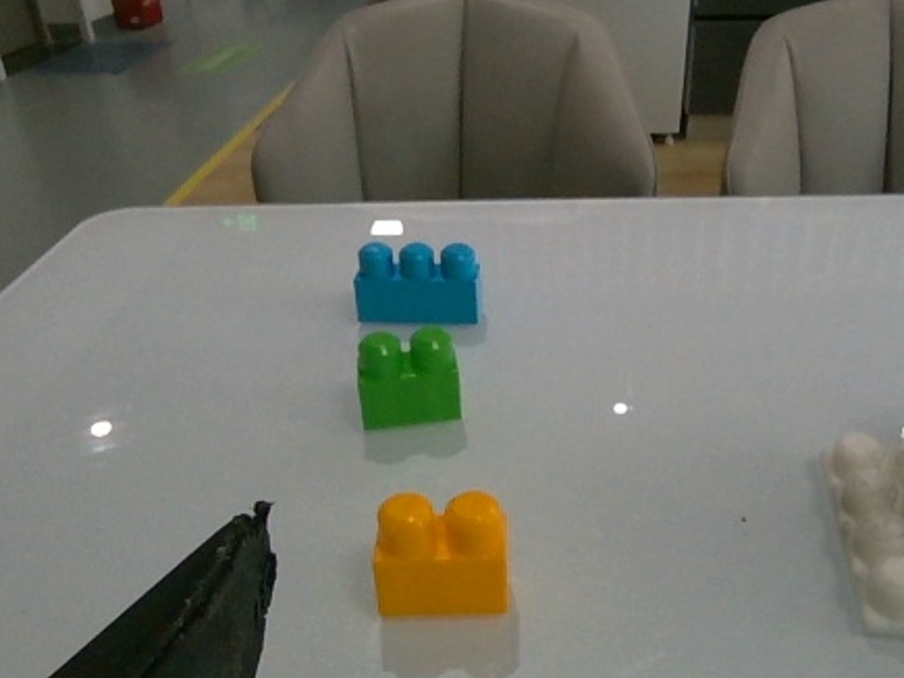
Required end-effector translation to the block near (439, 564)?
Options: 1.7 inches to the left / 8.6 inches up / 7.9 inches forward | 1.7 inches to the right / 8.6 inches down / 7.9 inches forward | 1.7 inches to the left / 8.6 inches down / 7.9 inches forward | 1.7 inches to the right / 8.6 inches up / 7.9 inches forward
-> 1.7 inches to the left / 8.6 inches down / 7.9 inches forward
